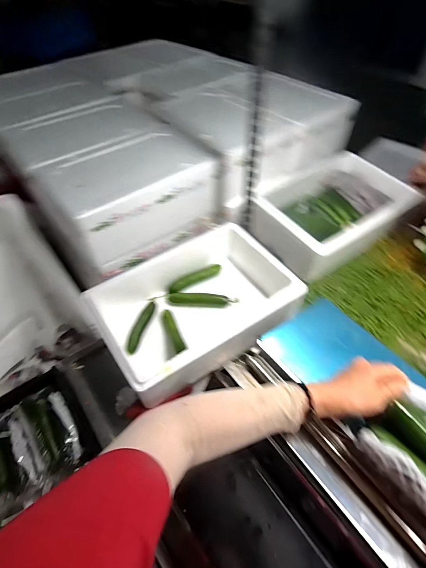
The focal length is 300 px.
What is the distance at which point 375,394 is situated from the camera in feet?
1.30

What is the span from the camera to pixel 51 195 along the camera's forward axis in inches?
32.08

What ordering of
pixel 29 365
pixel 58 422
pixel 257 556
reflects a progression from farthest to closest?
pixel 29 365 > pixel 58 422 > pixel 257 556

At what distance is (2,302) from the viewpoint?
1.05 m

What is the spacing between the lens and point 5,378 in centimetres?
88.0

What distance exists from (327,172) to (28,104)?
1.16m

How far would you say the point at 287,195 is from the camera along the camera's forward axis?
3.528 feet

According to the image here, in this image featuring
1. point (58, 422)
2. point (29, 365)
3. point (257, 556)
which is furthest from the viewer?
point (29, 365)

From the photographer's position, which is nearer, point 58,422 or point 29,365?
point 58,422

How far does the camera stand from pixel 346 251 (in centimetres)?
84.2

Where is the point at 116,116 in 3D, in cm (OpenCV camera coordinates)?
(-29.3, -49.9, 96.0)

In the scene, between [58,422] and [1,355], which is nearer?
[58,422]

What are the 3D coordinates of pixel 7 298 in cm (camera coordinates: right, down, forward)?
(-74.1, 5.4, 106.8)

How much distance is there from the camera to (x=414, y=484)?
35.1 cm

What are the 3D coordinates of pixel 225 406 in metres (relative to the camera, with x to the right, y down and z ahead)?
(0.015, 0.147, 0.347)

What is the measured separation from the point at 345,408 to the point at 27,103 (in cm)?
149.3

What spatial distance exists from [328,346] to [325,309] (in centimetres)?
6.8

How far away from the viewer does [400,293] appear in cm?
81.7

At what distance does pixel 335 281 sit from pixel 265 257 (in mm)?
262

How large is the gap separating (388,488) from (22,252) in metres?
1.24

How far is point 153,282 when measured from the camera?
2.509 ft

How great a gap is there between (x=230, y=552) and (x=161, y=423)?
0.24 metres

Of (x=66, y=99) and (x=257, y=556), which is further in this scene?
(x=66, y=99)
